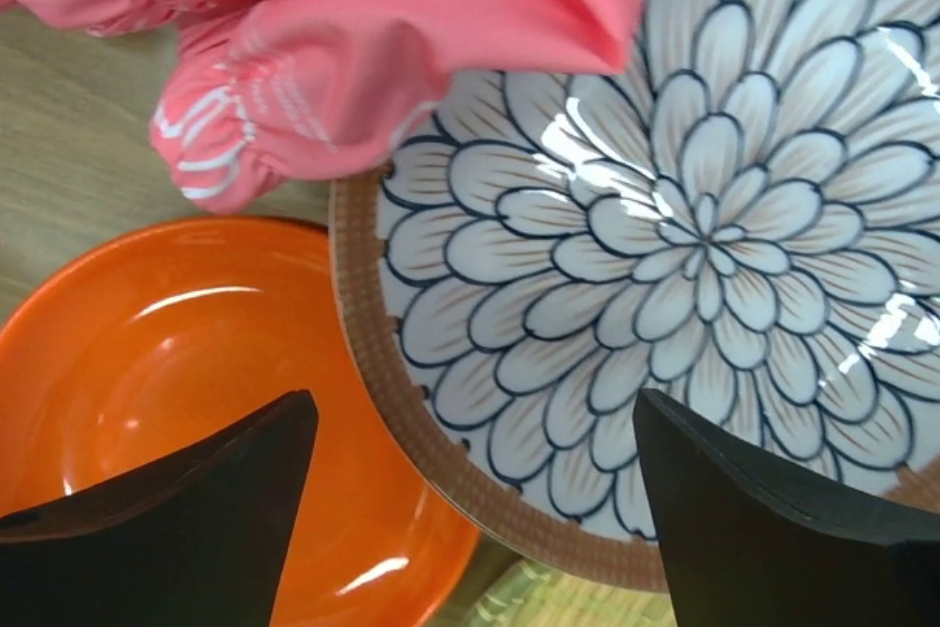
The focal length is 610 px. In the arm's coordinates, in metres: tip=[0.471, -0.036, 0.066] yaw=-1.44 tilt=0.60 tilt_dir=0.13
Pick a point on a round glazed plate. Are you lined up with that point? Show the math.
Round glazed plate: at (736, 225)
Going straight down, the gripper lands at: (474, 362)
Gap right in the picture ≈ 0.078 m
Gap up in the picture ≈ 0.038 m
Picture right, in the arm's axes = (cos(yaw), sin(yaw)) = (cos(-1.44), sin(-1.44)) = (0.130, -0.991)
Picture up, in the arm's axes = (-sin(yaw), cos(yaw)) = (0.991, 0.130)
Move = gap right × picture right + gap up × picture up = 0.078 × (0.130, -0.991) + 0.038 × (0.991, 0.130) = (0.048, -0.072) m
Target = tip + move = (0.471, -0.036) + (0.048, -0.072) = (0.519, -0.108) m
Distance to move = √(0.048² + (-0.072)²) = 0.087 m
Lined up (within 0.02 m)? 0.087 ≥ 0.02, so no
